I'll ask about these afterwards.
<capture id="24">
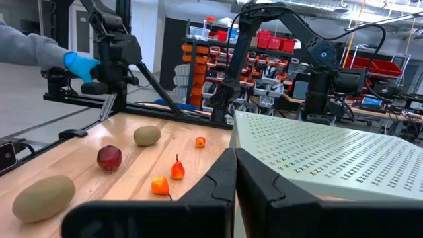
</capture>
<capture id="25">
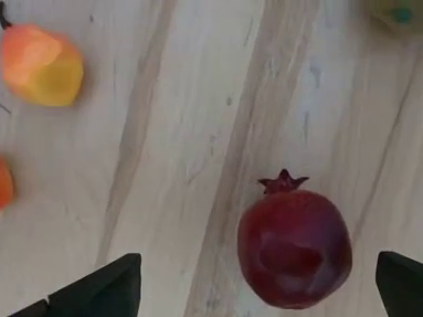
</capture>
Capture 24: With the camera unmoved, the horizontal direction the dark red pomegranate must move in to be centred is right.
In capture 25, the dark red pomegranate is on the right.
